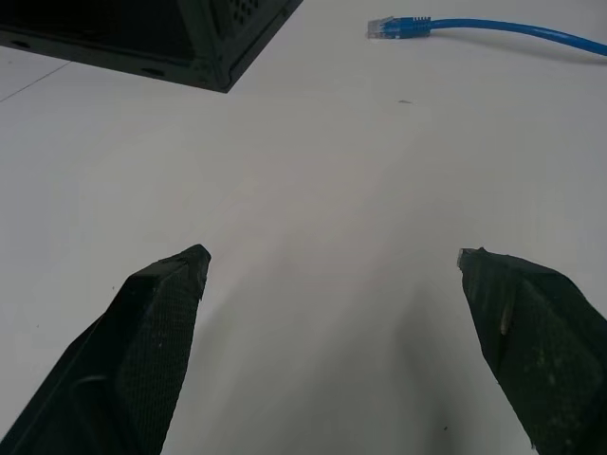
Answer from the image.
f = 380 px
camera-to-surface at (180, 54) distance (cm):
22.9
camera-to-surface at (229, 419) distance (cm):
12.2
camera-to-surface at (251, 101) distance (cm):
23.1
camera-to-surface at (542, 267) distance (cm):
7.8
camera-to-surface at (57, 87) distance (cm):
26.0
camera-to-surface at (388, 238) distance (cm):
16.4
